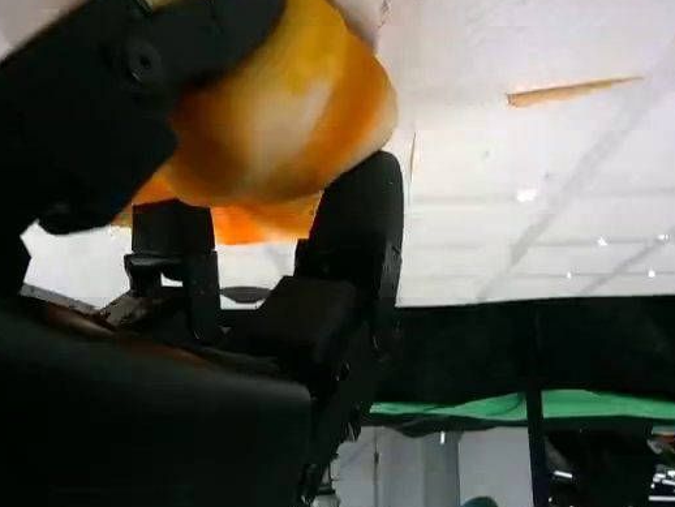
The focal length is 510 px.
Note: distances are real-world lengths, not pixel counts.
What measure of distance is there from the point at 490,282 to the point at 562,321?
45.0 centimetres

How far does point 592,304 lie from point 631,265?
48.1 centimetres

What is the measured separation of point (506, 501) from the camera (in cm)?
138.8

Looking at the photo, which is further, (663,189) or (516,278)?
(516,278)

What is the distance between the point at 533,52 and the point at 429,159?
0.244 ft

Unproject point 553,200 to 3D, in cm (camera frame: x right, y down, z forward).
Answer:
(11.5, -2.9, 27.5)

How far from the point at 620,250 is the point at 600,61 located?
230mm

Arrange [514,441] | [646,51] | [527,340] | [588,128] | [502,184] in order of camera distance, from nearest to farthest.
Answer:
[646,51]
[588,128]
[502,184]
[527,340]
[514,441]

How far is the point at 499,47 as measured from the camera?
0.532 feet

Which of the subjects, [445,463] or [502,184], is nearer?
[502,184]

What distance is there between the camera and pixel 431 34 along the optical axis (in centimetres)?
15.6

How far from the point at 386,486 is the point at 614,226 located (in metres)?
1.33

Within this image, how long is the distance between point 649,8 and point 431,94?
68 mm

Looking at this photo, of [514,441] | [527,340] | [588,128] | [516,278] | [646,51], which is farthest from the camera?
[514,441]

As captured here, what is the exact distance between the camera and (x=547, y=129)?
20.8 centimetres

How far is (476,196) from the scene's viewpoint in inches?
10.70

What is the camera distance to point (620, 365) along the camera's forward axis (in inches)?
31.63

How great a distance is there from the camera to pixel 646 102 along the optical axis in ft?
0.62

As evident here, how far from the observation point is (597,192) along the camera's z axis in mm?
266

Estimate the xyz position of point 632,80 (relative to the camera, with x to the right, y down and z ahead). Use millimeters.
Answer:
(101, -59, 177)

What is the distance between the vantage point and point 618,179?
0.824 feet

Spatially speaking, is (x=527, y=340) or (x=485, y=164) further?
(x=527, y=340)

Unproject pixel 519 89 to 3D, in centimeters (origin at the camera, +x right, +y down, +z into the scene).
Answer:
(6.4, -5.8, 18.2)
